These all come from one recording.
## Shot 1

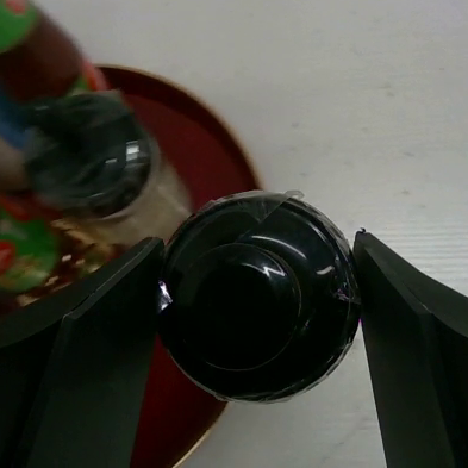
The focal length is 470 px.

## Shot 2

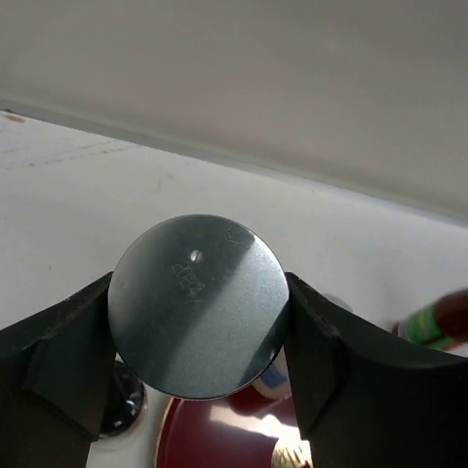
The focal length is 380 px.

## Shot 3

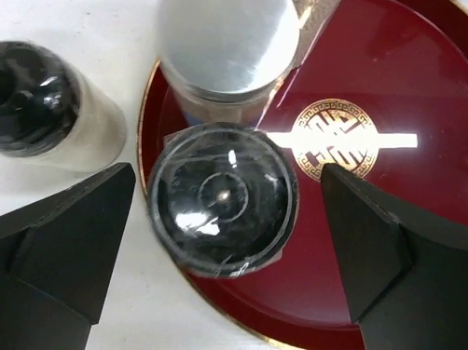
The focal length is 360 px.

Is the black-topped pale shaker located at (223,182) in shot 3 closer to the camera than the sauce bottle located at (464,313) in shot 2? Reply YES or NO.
YES
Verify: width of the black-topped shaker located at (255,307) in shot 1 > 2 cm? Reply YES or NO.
YES
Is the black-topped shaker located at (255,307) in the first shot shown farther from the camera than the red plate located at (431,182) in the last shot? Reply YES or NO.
NO
